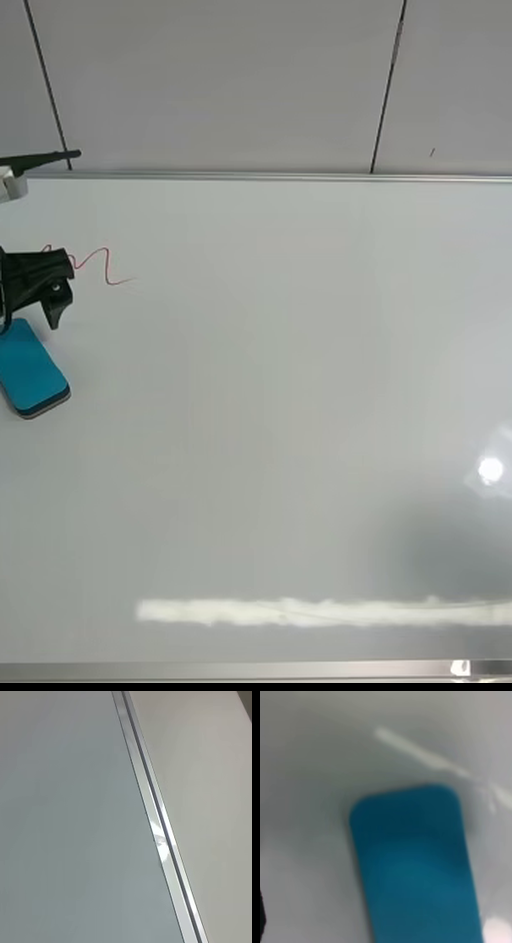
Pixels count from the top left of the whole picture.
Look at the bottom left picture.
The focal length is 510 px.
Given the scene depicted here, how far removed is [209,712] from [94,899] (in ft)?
0.921

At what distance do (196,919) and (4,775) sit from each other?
23.1 cm

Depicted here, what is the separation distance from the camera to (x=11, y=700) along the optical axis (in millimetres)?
582

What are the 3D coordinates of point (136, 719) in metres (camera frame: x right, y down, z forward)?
(0.011, -0.106, 0.573)

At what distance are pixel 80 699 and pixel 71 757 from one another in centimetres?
9.7

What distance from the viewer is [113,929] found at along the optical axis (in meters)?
0.404

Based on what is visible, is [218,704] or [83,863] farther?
[218,704]

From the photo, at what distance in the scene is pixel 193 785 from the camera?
516 millimetres

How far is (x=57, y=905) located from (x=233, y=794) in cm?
21.0

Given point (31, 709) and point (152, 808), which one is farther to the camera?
point (31, 709)

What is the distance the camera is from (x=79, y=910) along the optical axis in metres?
0.412

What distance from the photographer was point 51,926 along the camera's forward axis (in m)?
0.401

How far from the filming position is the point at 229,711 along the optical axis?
0.599m

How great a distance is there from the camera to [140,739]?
0.552 meters

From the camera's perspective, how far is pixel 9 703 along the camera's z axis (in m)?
0.578

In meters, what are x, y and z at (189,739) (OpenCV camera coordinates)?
(0.067, -0.082, 0.561)

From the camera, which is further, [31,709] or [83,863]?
[31,709]

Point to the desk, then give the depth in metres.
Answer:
[221,814], 0.494 metres
